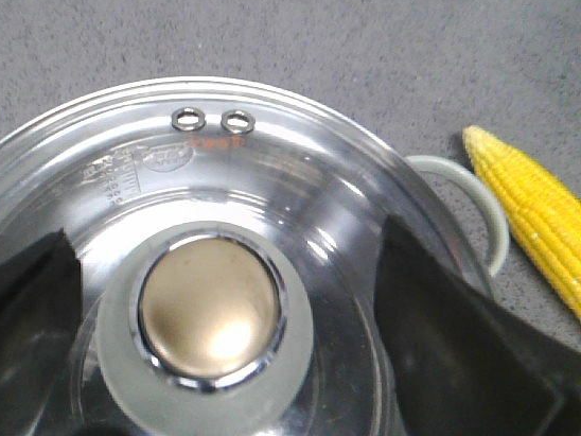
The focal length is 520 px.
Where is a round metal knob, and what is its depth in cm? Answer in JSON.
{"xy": [210, 302], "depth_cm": 14.6}
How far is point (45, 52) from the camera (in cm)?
43.1
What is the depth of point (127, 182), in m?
0.26
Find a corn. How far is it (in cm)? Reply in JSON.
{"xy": [542, 210], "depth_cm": 35.6}
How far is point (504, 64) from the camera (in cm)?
47.0
